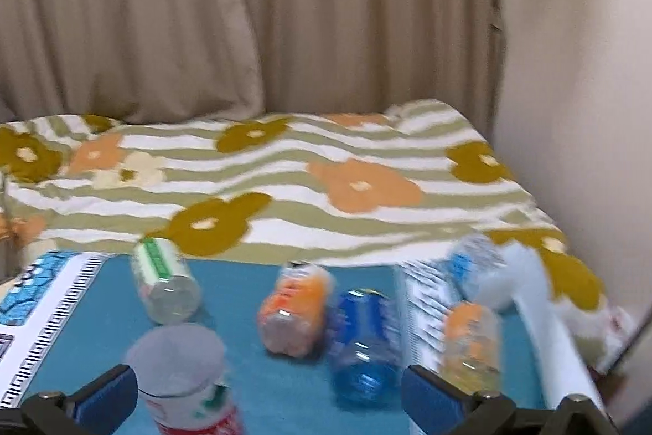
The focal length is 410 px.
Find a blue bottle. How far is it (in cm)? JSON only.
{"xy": [362, 351], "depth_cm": 32.2}
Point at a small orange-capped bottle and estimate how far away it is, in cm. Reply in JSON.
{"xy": [470, 346], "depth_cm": 31.2}
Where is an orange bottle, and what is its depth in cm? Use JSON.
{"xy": [296, 307], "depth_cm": 37.3}
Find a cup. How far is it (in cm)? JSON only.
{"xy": [193, 402], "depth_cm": 23.4}
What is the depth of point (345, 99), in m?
1.521
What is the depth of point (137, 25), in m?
1.356
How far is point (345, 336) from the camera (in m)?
0.340
